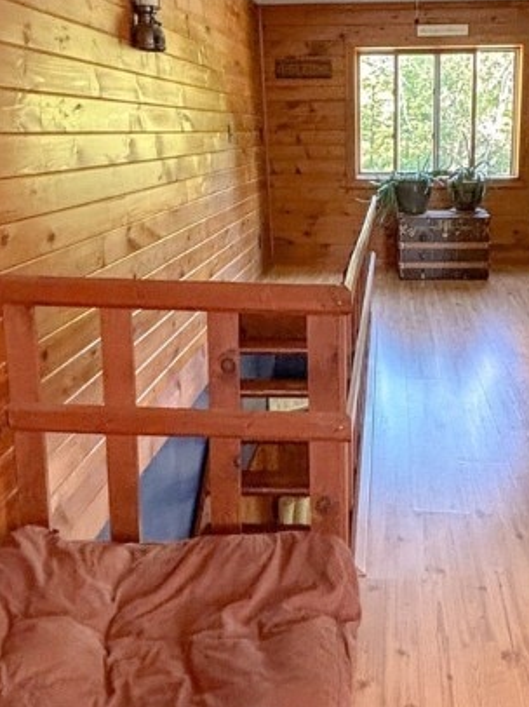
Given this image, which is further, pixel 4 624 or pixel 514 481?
pixel 514 481

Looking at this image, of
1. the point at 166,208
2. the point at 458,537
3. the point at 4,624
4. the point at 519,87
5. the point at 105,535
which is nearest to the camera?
the point at 4,624

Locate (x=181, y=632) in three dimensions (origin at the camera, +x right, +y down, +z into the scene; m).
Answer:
(-0.18, 0.65, 1.79)

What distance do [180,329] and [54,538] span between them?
1.69 m

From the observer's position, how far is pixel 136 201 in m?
3.04

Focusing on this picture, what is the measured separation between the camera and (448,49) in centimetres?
593

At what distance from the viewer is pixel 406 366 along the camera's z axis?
12.8ft

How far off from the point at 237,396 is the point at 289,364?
2058 mm

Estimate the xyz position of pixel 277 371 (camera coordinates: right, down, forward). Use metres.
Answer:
(0.09, 0.09, 4.02)

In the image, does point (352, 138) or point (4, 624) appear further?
point (352, 138)

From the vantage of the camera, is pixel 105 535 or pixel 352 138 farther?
pixel 352 138

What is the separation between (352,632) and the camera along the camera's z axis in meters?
1.81

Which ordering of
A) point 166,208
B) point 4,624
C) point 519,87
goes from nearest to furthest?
point 4,624 < point 166,208 < point 519,87

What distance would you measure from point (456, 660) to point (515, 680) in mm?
151

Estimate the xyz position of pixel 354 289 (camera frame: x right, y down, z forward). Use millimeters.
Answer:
(260, -186, 1944)

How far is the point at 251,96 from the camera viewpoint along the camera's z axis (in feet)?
18.9

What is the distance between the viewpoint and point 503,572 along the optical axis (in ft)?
7.02

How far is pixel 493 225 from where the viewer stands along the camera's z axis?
20.7ft

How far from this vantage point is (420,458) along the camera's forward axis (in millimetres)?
2881

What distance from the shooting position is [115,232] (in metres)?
2.82

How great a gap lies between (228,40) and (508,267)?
10.9 ft

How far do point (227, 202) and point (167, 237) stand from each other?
1474mm

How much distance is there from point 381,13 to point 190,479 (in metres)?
4.60
